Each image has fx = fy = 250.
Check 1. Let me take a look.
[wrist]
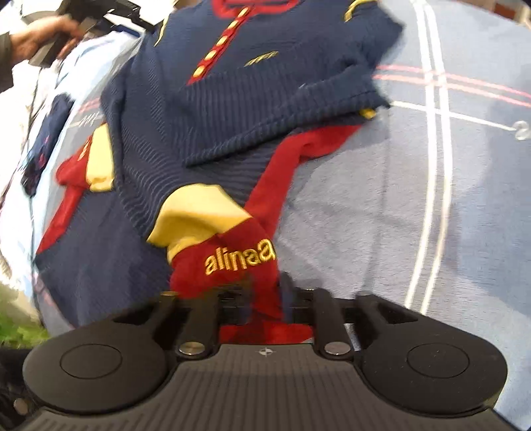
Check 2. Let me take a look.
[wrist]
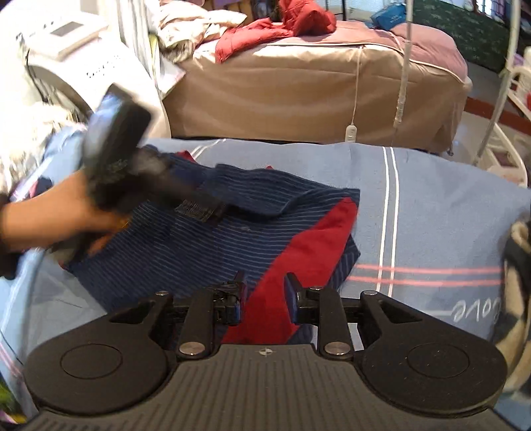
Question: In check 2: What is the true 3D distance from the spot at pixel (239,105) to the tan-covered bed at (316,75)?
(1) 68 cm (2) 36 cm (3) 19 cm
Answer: (2) 36 cm

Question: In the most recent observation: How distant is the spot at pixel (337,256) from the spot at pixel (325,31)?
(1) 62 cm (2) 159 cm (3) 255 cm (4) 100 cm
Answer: (4) 100 cm

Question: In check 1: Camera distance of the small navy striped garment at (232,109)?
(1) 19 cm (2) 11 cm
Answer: (1) 19 cm

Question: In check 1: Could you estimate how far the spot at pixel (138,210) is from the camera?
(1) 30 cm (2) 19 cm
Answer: (2) 19 cm

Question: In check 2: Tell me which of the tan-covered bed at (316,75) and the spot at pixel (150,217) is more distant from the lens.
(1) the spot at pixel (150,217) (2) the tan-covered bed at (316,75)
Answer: (2) the tan-covered bed at (316,75)

